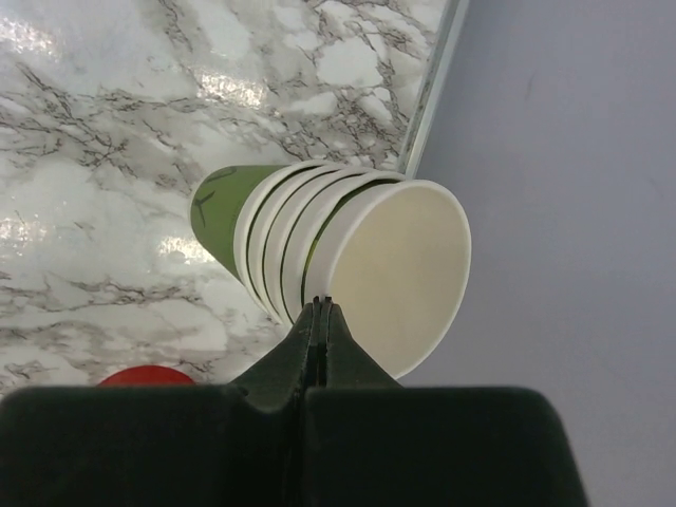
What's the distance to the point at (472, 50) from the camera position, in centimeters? It's 38.4 centimeters away.
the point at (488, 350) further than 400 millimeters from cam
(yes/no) No
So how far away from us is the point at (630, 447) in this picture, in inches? Looks like 9.1 inches.
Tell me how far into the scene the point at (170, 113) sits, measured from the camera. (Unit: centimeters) Estimated at 31.4 centimeters.
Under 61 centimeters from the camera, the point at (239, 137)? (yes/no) Yes
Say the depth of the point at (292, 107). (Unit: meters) Depth: 0.344 meters.
